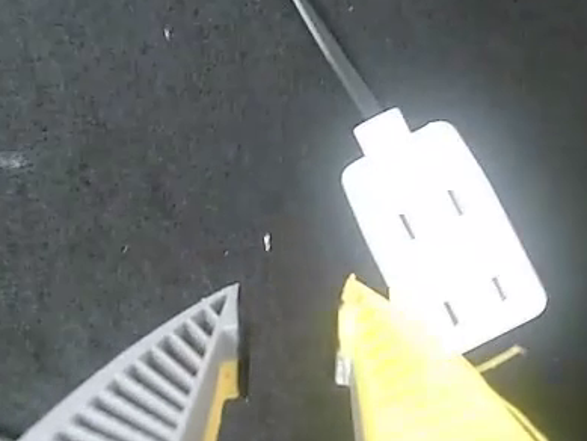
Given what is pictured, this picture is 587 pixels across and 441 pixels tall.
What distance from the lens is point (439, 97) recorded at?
0.528 feet

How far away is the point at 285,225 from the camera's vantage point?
0.164 metres

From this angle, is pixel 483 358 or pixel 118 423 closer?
pixel 118 423

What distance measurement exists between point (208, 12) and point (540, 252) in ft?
0.319

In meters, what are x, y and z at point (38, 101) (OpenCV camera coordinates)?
(-0.059, -0.028, 0.162)

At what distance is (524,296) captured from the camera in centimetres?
16.0

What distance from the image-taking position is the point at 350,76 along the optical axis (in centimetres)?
16.1

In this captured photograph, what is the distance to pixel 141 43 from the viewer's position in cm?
16.0

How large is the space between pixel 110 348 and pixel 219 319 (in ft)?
0.197

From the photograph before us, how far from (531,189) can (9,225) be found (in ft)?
0.407

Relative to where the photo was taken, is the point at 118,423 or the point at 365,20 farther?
the point at 365,20

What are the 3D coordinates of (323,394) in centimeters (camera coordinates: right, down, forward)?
(0.7, 4.2, 16.8)

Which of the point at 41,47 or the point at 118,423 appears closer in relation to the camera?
the point at 118,423

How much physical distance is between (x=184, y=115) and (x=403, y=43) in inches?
2.14

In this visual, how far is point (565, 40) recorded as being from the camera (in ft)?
0.525

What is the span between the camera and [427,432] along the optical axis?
9.0 centimetres

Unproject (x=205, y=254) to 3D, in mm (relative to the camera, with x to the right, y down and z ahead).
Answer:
(-21, 8, 165)

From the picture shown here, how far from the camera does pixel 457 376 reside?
0.101m

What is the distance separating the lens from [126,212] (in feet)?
0.537

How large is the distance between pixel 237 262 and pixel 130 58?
0.177ft

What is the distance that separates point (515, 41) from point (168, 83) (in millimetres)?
82
